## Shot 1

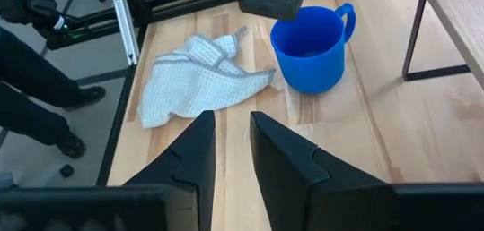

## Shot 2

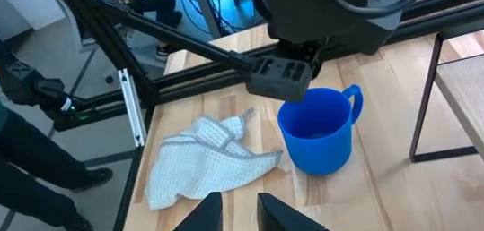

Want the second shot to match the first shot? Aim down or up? down
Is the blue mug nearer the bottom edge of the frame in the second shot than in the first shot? yes
